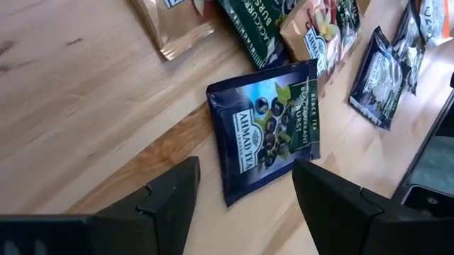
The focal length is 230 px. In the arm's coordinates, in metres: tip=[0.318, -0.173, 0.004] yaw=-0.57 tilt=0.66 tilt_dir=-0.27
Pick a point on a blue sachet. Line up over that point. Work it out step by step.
Blue sachet: at (264, 130)
Going straight down, the gripper lands at: (241, 166)
Gap right in the image ≈ 0.013 m
Gap up in the image ≈ 0.017 m
Image right, in the arm's axes = (cos(yaw), sin(yaw)) = (cos(-0.57), sin(-0.57)) = (0.842, -0.540)
Image up, in the arm's axes = (-sin(yaw), cos(yaw)) = (0.540, 0.842)
Move = gap right × image right + gap up × image up = 0.013 × (0.842, -0.540) + 0.017 × (0.540, 0.842) = (0.020, 0.007) m
Target = tip + move = (0.318, -0.173) + (0.020, 0.007) = (0.338, -0.166) m
Length of the move = √(0.020² + 0.007²) = 0.021 m
Lined up before moving (within 0.02 m)? 0.021 ≥ 0.02, so no
